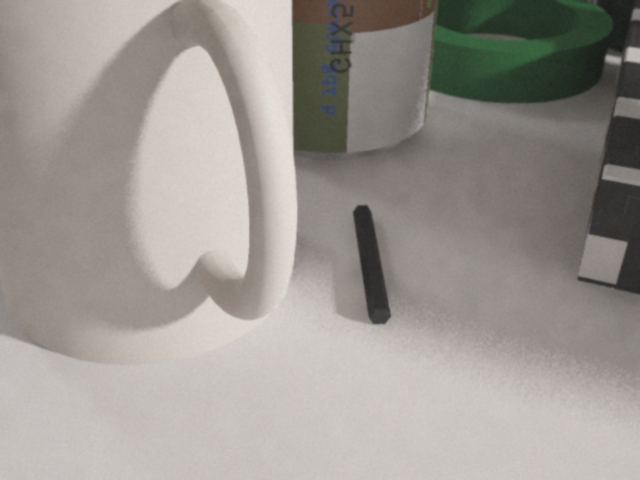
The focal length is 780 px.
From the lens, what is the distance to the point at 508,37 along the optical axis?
423 millimetres

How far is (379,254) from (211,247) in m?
0.069

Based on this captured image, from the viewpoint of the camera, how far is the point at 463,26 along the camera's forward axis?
42.4 cm

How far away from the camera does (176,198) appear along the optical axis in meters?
0.186

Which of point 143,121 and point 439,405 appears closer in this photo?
point 143,121

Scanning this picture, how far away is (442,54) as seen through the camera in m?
0.351

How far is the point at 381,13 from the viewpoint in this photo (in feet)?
0.893

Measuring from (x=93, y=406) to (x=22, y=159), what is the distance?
64 millimetres

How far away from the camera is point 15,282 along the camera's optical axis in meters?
0.209

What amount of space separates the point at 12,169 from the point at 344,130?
140 millimetres

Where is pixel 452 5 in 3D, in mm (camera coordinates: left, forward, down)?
(-70, 414, -124)

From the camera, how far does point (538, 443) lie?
0.190 meters

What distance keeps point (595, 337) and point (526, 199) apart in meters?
0.075

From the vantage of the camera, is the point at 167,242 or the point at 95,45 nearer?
the point at 95,45

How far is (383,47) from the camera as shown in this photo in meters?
0.280

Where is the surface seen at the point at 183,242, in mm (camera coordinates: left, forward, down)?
(34, 193, 1)

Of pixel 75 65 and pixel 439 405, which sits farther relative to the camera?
pixel 439 405
